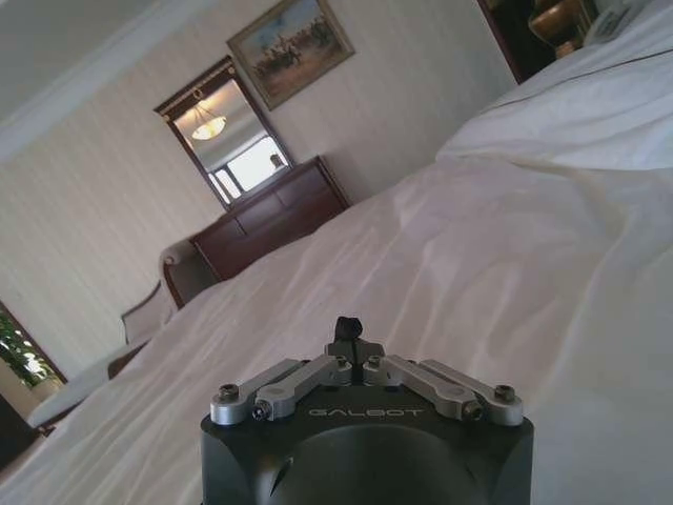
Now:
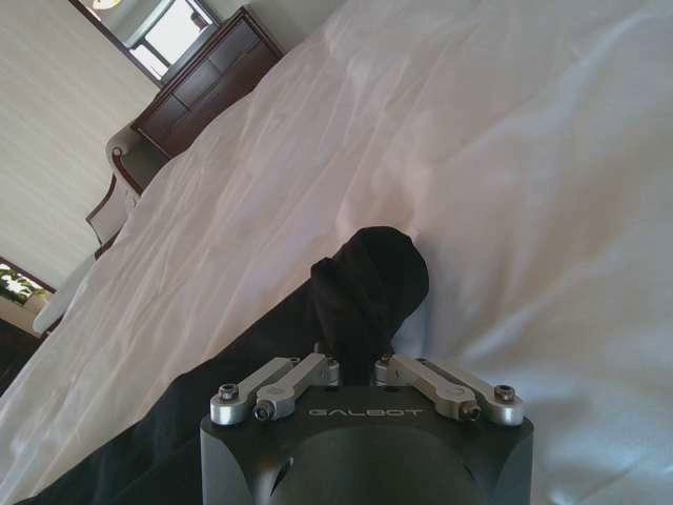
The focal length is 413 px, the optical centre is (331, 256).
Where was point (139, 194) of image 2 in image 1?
[178, 307]
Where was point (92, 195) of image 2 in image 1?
[135, 293]
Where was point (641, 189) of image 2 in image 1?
out of view
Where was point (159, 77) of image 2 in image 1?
[229, 201]
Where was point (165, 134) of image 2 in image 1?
[220, 252]
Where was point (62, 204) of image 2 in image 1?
[105, 297]
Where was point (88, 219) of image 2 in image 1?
[123, 316]
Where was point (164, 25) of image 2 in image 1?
[245, 159]
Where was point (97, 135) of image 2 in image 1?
[158, 241]
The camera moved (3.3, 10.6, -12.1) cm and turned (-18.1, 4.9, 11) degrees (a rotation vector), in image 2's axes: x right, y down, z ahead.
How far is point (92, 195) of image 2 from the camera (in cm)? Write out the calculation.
Same point in image 1: (135, 293)
Lens distortion: small
Corrected for the turn = (135, 293) rotated by (18.1, -4.9, -11) degrees = (87, 203)
Shift in y = 203 − 195 = 8 px, too small to triangulate
Depth ≈ 365.6 cm
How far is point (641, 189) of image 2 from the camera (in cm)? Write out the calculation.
Same point in image 1: out of view, so can't triangulate
Depth ≈ 19.0 cm
